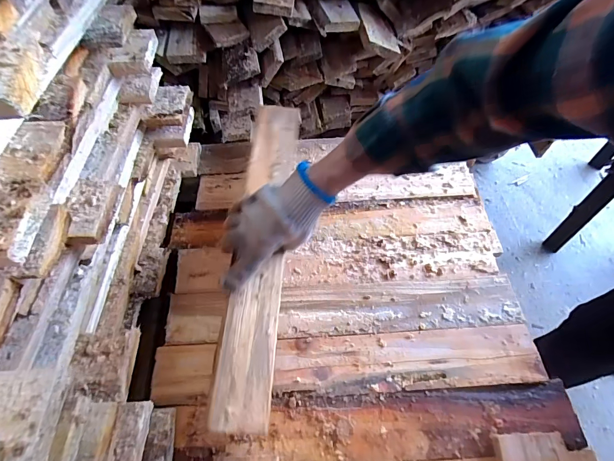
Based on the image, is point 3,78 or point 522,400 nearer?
point 3,78

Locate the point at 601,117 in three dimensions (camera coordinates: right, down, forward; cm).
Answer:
(20.8, -8.0, 23.8)

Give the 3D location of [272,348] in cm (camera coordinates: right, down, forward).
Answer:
(-4.2, 14.3, 40.9)

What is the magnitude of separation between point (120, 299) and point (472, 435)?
45.6 centimetres

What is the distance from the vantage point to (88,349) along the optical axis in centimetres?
35.4

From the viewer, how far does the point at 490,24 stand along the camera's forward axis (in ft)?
2.681

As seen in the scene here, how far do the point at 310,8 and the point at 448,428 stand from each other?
74.4cm

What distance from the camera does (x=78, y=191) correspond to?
36.5cm

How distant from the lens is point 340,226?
54.0 cm

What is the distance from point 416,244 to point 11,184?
48.2cm

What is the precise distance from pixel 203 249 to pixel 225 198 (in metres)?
0.101

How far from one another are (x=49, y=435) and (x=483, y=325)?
47.5cm

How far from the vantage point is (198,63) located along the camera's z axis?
2.251 feet

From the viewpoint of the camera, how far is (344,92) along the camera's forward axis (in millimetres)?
898

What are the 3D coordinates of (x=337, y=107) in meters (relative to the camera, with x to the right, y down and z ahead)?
(0.082, -0.327, 0.895)

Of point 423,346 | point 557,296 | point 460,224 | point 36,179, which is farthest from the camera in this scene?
point 557,296

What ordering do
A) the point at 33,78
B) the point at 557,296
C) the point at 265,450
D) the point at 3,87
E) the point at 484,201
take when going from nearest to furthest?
1. the point at 3,87
2. the point at 33,78
3. the point at 265,450
4. the point at 557,296
5. the point at 484,201

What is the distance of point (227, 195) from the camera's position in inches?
22.65

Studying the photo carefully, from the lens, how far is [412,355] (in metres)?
0.440

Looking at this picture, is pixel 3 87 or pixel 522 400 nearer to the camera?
pixel 3 87

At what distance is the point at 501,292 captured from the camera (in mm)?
480

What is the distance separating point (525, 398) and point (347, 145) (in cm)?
37.7

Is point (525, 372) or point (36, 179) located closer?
point (36, 179)
